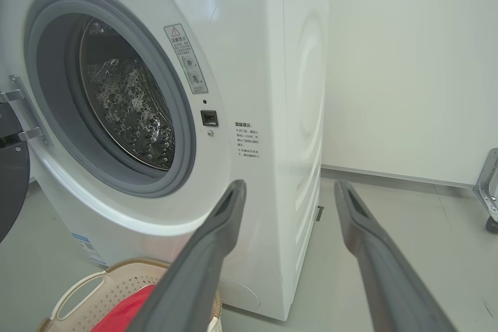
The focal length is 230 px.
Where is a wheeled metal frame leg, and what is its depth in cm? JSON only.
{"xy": [497, 222], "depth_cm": 66.3}
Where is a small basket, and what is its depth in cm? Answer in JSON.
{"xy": [136, 273], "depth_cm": 49.2}
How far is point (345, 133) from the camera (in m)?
0.85
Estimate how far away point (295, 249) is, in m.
0.47
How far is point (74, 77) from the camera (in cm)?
39.9
